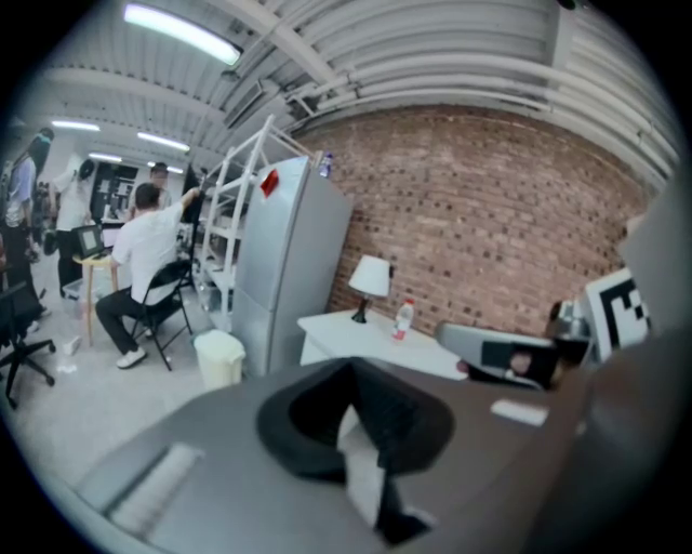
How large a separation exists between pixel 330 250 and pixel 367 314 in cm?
49.9

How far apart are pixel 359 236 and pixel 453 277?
2.346ft

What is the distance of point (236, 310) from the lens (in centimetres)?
106.1

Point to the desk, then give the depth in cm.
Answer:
(357, 338), 70.7 cm

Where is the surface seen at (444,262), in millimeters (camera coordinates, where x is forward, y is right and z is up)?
(913, 604, 88)

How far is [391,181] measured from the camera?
42.93 inches

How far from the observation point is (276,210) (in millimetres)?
811

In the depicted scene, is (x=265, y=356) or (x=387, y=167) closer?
(x=265, y=356)

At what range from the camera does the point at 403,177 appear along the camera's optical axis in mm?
1043

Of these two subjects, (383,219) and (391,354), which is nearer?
(391,354)

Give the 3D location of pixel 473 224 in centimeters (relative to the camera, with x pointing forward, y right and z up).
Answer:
(82.0, 76.5, 31.6)

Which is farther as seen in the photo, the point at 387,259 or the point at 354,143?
the point at 354,143

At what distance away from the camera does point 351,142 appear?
1281 mm

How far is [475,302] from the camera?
814 mm

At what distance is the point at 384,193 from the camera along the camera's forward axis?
44.11 inches

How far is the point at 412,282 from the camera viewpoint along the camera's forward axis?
101.7cm

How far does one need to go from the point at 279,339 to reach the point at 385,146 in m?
1.644

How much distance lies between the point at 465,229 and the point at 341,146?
1.349m
